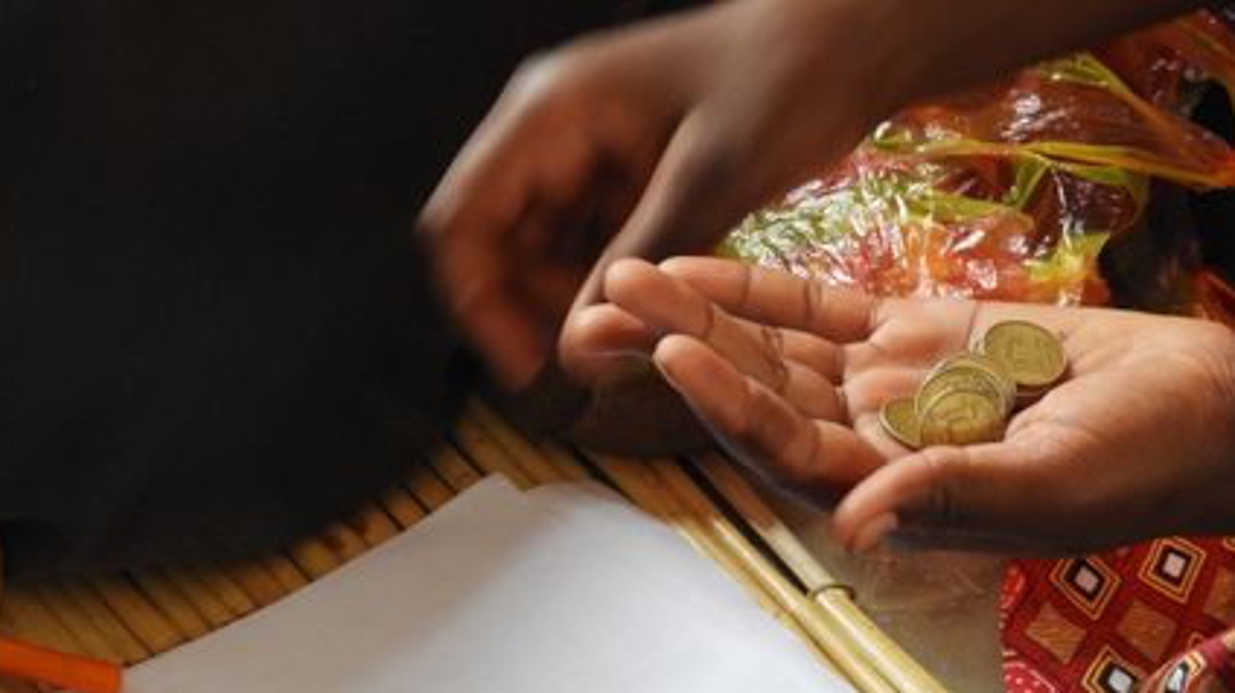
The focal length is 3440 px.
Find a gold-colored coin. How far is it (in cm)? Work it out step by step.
Pixel: (1026, 353)
Endpoints: (988, 330), (1061, 377)
Span in the image = √((1061 - 988)² + (377 - 330)²) = 87 px
Actual span ≈ 2.1 cm
Depth = focal length · actual span / span in the image = 3440 · 2.1 / 87 = 83.0 cm
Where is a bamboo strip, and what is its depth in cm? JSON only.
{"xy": [784, 598], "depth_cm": 95.4}
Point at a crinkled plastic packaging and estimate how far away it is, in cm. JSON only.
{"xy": [1023, 170], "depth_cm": 101.0}
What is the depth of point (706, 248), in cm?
82.8
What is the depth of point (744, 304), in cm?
82.9
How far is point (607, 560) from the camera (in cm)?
95.0
